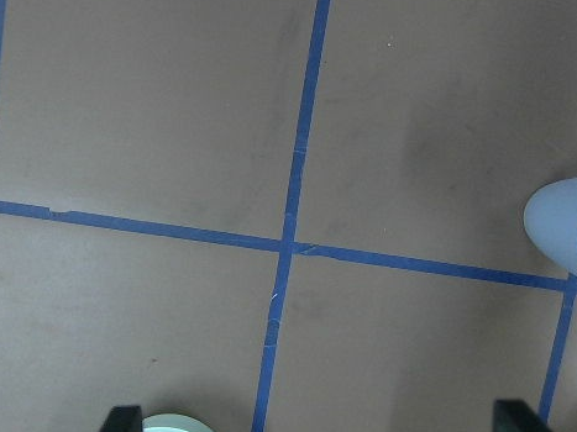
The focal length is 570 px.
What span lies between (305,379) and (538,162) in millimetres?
259

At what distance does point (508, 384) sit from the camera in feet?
1.612

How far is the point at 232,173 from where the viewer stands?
454 mm

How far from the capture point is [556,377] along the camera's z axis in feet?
1.615

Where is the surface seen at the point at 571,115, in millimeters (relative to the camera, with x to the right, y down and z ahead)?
(224, -80, 461)

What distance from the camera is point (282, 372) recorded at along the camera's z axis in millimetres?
480

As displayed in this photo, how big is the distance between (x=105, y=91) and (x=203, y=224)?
0.419 ft

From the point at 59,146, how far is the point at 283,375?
25.9 centimetres

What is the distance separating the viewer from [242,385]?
480 mm

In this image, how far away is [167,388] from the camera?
478 mm

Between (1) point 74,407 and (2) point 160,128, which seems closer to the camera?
(2) point 160,128

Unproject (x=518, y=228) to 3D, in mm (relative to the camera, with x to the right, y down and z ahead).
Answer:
(186, 10, 472)

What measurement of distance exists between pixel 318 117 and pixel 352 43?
62 mm

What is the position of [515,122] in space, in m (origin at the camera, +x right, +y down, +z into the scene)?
(0.180, -0.074, 0.459)

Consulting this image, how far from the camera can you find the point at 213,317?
47.1cm

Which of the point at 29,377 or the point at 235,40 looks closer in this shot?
the point at 235,40

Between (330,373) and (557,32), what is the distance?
0.327m

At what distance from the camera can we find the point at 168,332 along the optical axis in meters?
0.471

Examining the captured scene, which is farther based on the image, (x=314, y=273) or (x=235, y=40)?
(x=314, y=273)

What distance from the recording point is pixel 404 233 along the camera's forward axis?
46.8 centimetres

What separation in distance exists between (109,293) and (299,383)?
17.4 cm
